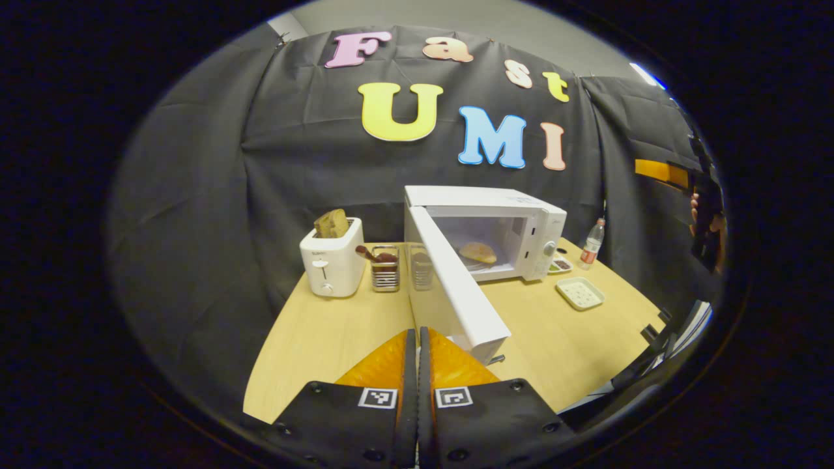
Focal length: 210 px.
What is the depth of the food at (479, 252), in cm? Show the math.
Actual size ≈ 11.6 cm
Edges: (461, 248), (496, 256)
Size in the image = sqrt((496 - 461)^2 + (256 - 248)^2) = 36 px
Distance = focal length * actual size / size in the image = 210 * 11.6 / 36 = 67.7 cm
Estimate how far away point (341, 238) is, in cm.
46.5
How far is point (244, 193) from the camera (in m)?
0.573
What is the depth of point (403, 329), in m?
0.416
